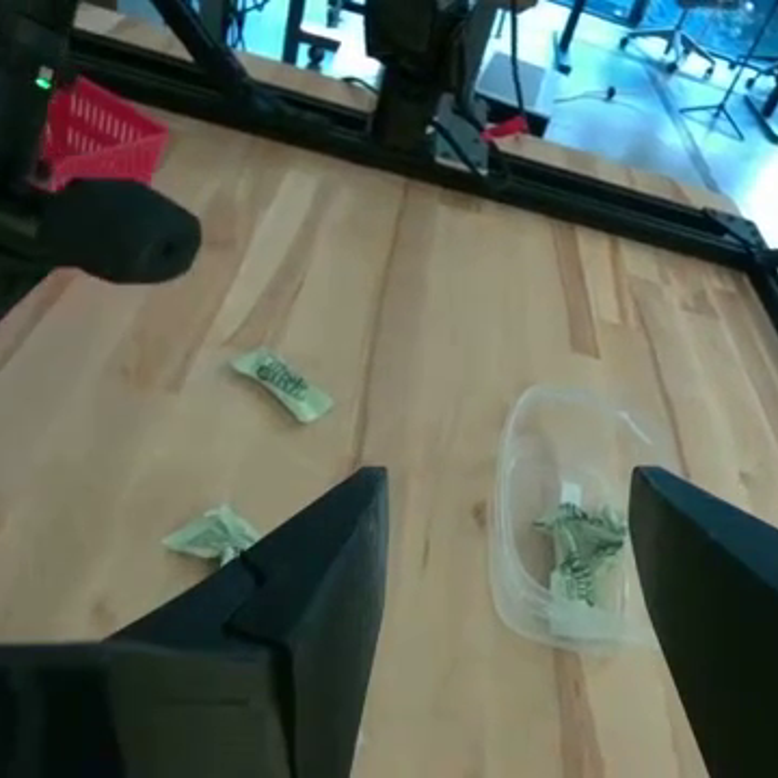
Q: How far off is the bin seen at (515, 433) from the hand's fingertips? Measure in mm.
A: ~322 millimeters.
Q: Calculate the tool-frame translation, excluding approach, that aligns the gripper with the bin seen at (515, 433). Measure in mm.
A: 24 millimeters to the right; 122 millimeters down.
